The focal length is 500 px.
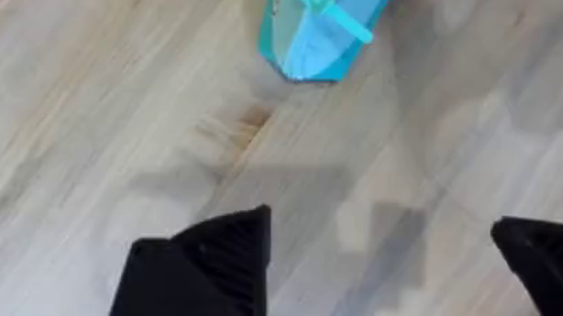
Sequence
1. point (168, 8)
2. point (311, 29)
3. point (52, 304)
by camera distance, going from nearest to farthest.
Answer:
point (311, 29) → point (52, 304) → point (168, 8)

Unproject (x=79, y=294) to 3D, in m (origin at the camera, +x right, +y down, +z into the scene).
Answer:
(-0.161, 0.109, 0.391)

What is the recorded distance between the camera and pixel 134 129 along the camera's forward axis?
0.41 meters

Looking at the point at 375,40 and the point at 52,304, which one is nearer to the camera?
the point at 52,304

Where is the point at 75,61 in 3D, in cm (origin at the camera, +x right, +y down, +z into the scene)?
(-16.9, -7.9, 41.2)

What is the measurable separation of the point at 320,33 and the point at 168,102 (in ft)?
0.45

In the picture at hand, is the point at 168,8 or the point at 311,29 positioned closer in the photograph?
the point at 311,29

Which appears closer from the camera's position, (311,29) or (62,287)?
(311,29)

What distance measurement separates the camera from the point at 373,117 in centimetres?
42.4

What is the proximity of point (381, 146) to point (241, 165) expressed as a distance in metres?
0.12

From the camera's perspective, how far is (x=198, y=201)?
0.41 m

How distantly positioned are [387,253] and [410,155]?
8.4cm

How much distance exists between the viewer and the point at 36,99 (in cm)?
40.7

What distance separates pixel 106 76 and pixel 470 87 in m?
0.30

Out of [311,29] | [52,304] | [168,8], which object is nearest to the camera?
[311,29]

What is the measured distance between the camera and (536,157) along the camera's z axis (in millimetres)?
430

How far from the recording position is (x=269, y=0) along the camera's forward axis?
0.42 meters

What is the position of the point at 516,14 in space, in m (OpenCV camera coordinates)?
(0.202, -0.123, 0.442)

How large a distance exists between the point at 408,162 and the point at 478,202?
0.07 m

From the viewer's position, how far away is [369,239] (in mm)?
412

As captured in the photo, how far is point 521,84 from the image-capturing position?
17.14 inches

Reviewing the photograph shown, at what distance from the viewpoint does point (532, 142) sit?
43.1 centimetres

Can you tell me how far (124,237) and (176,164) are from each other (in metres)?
0.07
